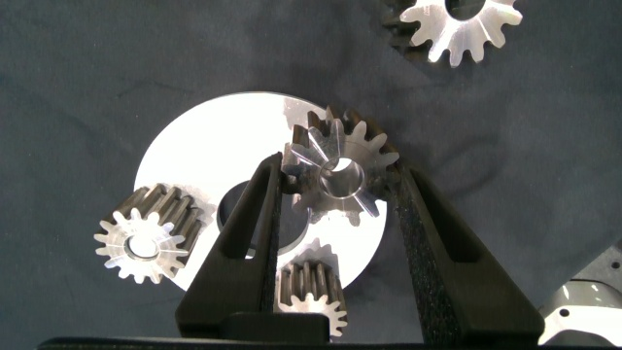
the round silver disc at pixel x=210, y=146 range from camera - 16 cm
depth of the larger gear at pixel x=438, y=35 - 12 cm
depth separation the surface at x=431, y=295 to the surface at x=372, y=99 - 8 cm
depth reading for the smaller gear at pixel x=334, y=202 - 11 cm
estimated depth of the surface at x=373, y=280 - 21 cm
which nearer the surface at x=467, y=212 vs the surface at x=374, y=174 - the surface at x=374, y=174
